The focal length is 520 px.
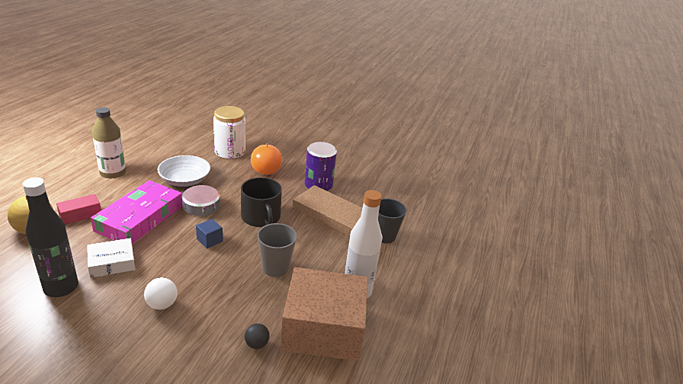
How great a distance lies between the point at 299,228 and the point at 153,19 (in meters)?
1.62

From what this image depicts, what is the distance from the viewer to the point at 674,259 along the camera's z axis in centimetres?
124.5

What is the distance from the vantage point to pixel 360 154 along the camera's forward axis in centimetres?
151.2

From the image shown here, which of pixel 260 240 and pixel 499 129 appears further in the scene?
pixel 499 129

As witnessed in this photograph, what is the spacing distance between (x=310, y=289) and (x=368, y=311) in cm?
14.7

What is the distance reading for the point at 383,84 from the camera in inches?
77.99

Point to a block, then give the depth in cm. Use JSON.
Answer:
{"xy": [78, 209], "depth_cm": 112.1}

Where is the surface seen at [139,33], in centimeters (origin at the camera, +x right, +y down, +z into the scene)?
(-83.9, -65.6, 216.4)

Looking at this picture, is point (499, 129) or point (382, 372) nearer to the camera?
point (382, 372)

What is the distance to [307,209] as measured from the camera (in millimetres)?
1230

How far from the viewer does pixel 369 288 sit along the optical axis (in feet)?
3.34

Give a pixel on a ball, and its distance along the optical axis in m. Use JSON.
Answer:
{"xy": [160, 293], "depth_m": 0.922}

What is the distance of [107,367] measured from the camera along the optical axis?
0.84 m

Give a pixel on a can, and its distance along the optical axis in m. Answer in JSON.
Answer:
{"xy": [200, 200], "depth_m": 1.185}

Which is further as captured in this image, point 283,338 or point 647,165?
point 647,165

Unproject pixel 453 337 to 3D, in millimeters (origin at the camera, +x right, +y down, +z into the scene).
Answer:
(208, 270, 972)

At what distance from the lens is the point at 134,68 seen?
73.32 inches

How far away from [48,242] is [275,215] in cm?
46.1

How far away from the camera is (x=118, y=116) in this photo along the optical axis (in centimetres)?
155.2

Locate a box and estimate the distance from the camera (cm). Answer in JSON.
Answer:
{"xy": [325, 314], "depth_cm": 87.5}

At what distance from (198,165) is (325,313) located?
2.087 ft
